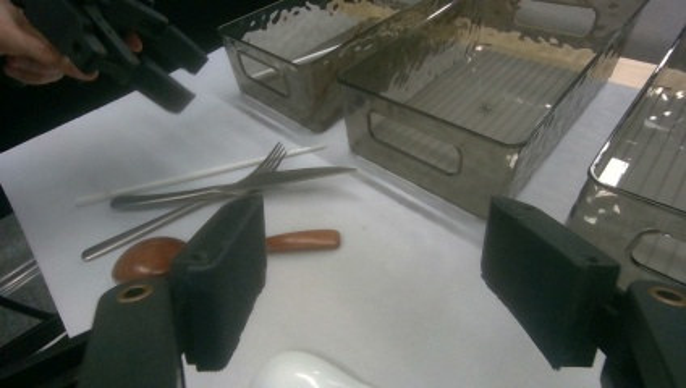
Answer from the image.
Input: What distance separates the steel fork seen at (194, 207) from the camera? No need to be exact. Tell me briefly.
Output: Estimated at 12 inches.
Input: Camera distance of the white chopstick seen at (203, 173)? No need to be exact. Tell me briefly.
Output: I'd estimate 13 inches.
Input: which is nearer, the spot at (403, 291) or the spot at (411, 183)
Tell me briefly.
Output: Looks like the spot at (403, 291).
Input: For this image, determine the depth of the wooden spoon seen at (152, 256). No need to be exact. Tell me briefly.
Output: Estimated at 10 inches.
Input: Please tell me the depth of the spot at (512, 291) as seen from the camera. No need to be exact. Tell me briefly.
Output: The depth is 3 inches.
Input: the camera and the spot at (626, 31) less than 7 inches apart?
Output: nope
